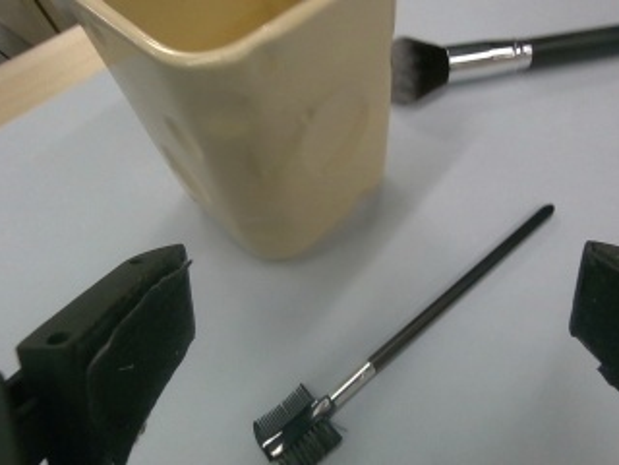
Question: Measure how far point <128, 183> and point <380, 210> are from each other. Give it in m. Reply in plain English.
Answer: Point <128, 183> and point <380, 210> are 0.132 metres apart.

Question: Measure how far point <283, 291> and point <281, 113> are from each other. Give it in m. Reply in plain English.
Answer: Point <283, 291> and point <281, 113> are 0.089 metres apart.

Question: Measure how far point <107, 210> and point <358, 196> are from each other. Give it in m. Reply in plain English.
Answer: Point <107, 210> and point <358, 196> are 0.128 metres apart.

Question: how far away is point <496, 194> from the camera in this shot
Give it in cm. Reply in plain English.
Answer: The z-distance from the camera to point <496, 194> is 19.9 centimetres.

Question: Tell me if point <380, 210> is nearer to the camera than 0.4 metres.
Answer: yes

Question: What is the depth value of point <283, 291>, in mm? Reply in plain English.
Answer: Point <283, 291> lies at roughly 186 millimetres from the camera.

